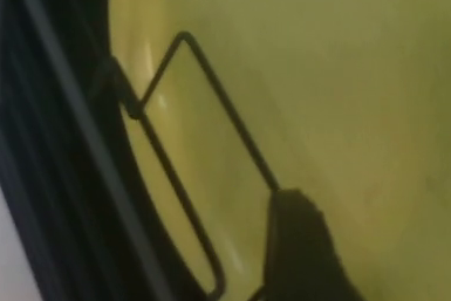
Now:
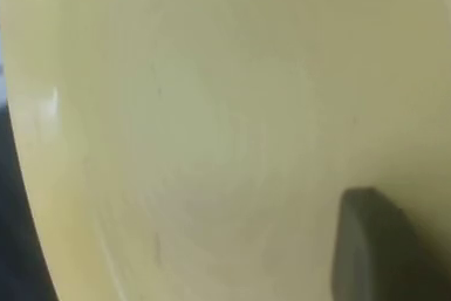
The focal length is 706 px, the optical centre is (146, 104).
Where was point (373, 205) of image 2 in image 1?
on the gripper
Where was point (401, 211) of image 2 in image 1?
on the gripper
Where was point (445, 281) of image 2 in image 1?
on the gripper
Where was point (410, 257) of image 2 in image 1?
on the gripper
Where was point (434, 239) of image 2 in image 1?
on the gripper
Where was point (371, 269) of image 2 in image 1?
on the gripper
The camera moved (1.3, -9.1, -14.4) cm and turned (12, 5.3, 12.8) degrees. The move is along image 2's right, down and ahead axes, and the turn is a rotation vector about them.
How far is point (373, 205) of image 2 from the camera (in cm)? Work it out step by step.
Same point in image 1: it moves with the camera, so can't triangulate
Depth ≈ 10.6 cm
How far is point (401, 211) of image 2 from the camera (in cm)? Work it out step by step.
Same point in image 1: it moves with the camera, so can't triangulate
Depth ≈ 10.5 cm
